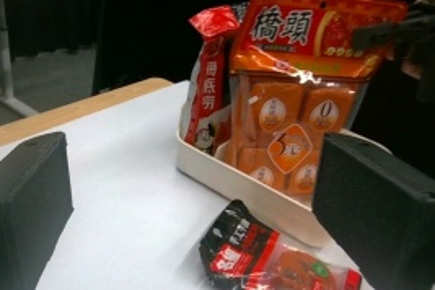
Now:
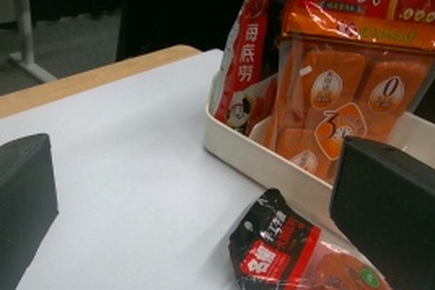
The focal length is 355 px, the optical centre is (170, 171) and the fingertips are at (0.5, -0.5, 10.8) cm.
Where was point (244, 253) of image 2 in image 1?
[213, 255]
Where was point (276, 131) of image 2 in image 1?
[235, 151]
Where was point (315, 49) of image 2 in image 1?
[259, 82]
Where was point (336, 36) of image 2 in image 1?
[275, 71]
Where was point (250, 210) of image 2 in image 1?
[217, 219]
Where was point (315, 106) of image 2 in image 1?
[265, 129]
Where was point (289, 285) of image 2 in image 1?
[251, 279]
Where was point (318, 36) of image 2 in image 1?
[260, 72]
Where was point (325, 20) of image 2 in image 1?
[264, 59]
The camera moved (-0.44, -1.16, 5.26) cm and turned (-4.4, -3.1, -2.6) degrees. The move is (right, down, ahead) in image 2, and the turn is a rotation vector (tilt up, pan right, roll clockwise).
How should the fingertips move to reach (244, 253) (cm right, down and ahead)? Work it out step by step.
Match in image 1: (213, 255)
Lens distortion: small
Without the rotation = (213, 255) rotated by (4.4, 3.1, 2.6) degrees = (229, 229)
Shift in y = 229 - 253 = -24 px
Pixels from centre = 229 - 171 = 58 px
Depth = (focal length * move down - pixels from centre * move ahead) / shift = (355 * (-1.16) - 58 * 5.26) / (-24) = (-411.8 - 305.08) / (-24) = -716.88 / (-24) = 29.9 cm
Right of the camera = (x - centre x) * depth / focal length = (244 - 170) * 29.9 / 355 = 6.2 cm
Down from the camera = (y - centre y) * depth / focal length = (253 - 171) * 29.9 / 355 = 6.9 cm
Offset = (right, down, depth) - fingertips = (6.2, 6.9, 29.9) - (0.5, -0.5, 10.8) = (5.7, 7.4, 19.1) cm
Would the fingertips close on that exact spot? no
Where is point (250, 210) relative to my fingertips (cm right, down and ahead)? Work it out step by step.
Match in image 1: (217, 219)
Lens distortion: small
Without the rotation = (217, 219) rotated by (4.4, 3.1, 2.6) degrees = (235, 194)
Shift in y = 194 - 210 = -16 px
Pixels from centre = 194 - 171 = 23 px
Depth = (focal length * move down - pixels from centre * move ahead) / shift = (355 * (-1.16) - 23 * 5.26) / (-16) = (-411.8 - 120.98) / (-16) = -532.78 / (-16) = 33.3 cm
Right of the camera = (x - centre x) * depth / focal length = (250 - 170) * 33.3 / 355 = 7.5 cm
Down from the camera = (y - centre y) * depth / focal length = (210 - 171) * 33.3 / 355 = 3.7 cm
Offset = (right, down, depth) - fingertips = (7.5, 3.7, 33.3) - (0.5, -0.5, 10.8) = (7.0, 4.2, 22.5) cm
Would the fingertips close on that exact spot? no
